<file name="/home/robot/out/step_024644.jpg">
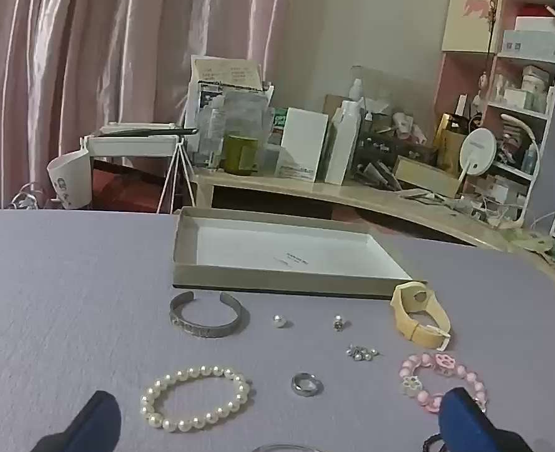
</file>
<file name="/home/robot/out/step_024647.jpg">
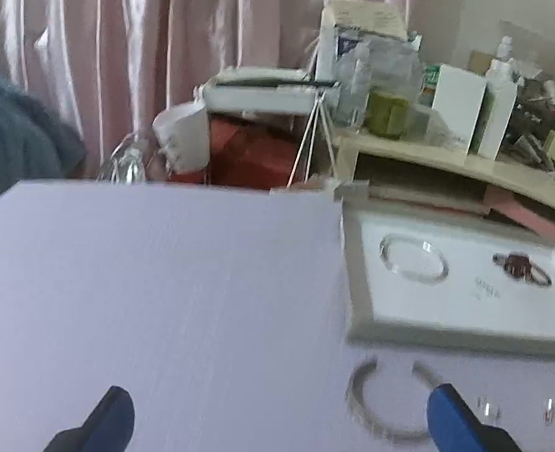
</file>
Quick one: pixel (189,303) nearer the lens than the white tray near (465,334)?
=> No.
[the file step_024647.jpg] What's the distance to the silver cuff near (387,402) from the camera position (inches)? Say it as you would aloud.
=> Nine inches.
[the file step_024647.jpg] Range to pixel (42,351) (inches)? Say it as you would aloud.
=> Nine inches.
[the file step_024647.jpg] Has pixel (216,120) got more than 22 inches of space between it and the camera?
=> Yes.
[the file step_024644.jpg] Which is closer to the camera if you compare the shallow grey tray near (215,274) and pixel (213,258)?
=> The shallow grey tray near (215,274).
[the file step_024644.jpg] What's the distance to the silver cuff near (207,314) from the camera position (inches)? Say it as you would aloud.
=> Fourteen inches.
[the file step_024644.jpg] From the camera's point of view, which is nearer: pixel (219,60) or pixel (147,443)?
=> Pixel (147,443).
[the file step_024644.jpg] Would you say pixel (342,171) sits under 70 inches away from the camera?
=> Yes.
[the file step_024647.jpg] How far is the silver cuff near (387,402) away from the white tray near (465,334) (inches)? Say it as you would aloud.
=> Three inches.
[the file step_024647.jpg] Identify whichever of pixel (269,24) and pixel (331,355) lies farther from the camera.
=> Pixel (269,24).
